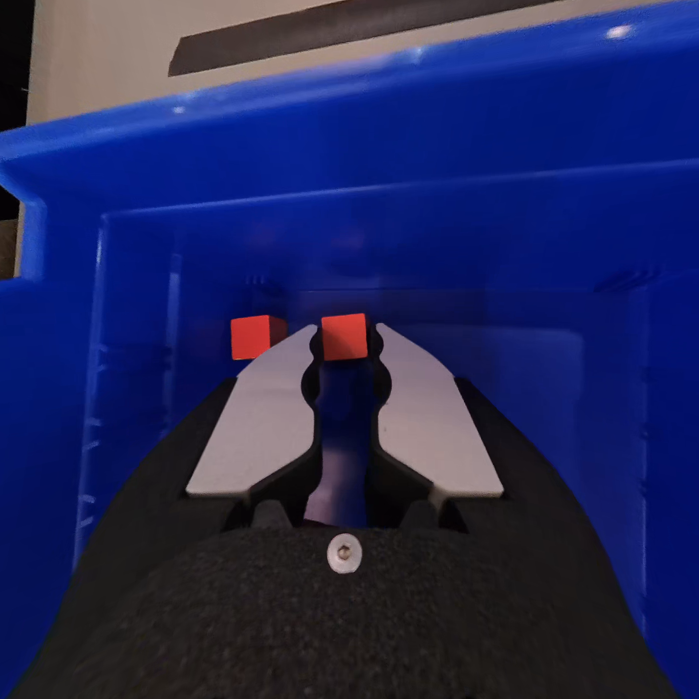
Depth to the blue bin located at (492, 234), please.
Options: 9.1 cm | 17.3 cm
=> 9.1 cm
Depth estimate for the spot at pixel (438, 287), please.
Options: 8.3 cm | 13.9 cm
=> 13.9 cm
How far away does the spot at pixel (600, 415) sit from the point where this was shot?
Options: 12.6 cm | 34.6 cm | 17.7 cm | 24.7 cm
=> 12.6 cm
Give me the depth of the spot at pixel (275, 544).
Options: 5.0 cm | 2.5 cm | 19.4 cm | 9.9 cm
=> 5.0 cm
